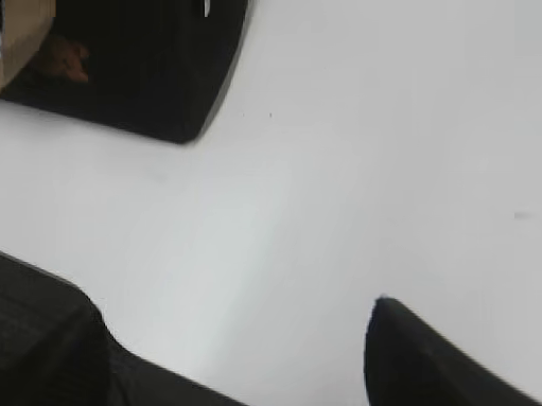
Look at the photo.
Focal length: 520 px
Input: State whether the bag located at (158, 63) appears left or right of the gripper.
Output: I'm going with left.
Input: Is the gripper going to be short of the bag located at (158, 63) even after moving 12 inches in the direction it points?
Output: no
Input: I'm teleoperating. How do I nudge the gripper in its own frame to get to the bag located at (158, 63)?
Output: Go 1.6 inches left, 1.6 inches up and 8.0 inches forward.
